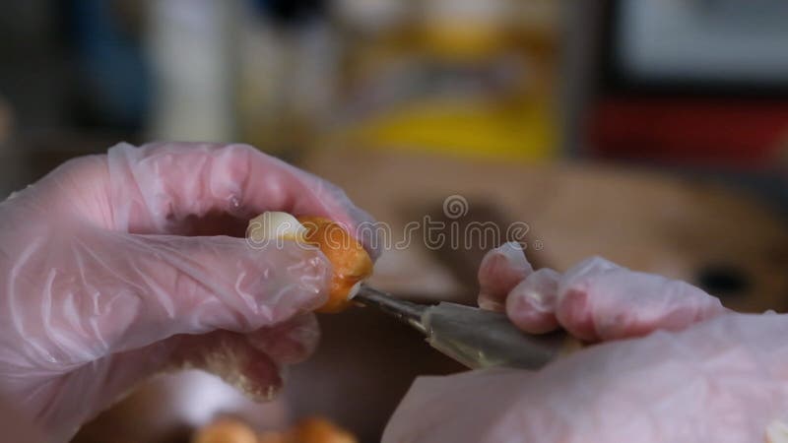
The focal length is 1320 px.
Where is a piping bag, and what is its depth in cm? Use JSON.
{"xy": [471, 332], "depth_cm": 39.0}
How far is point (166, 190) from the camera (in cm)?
43.9
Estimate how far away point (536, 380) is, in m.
0.38
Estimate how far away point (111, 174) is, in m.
0.43
